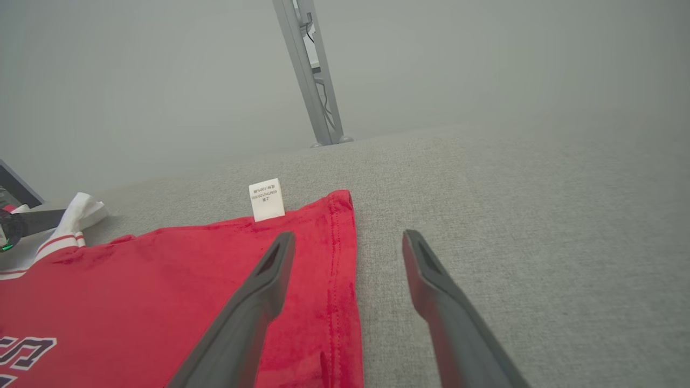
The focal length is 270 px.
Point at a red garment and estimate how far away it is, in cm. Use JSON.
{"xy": [111, 307], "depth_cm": 18.4}
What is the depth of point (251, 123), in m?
0.646
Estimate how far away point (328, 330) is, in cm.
13.6
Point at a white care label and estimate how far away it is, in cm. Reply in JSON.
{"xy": [264, 192], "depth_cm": 21.3}
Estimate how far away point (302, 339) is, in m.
0.136
